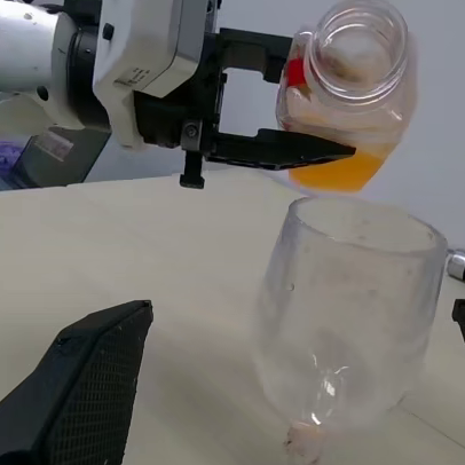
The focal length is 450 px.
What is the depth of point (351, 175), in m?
0.24
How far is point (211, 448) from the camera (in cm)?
27.9
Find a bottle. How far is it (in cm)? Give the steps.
Pixel: (348, 81)
Opposite edges: (279, 88), (416, 100)
Apparent span = √((416 - 279)² + (100 - 88)²) = 138 px
Actual span ≈ 6.3 cm
Distance = focal length · actual span / apparent span = 450 · 6.3 / 138 = 20.5 cm
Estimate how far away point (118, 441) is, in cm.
8.0
